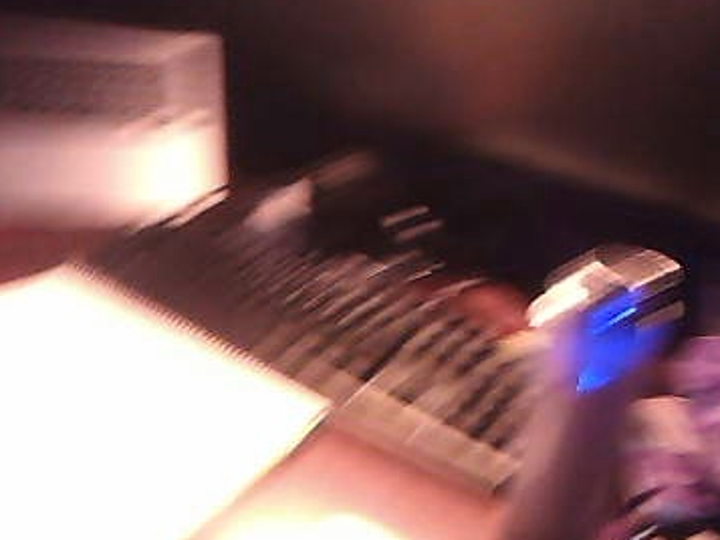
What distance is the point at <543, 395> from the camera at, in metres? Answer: 0.531m.
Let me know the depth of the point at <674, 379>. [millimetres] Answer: 786mm.
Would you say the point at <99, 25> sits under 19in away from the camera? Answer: No.
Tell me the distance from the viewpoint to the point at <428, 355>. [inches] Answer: 29.0in.
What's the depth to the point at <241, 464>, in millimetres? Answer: 629mm.
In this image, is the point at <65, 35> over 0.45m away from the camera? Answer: Yes.
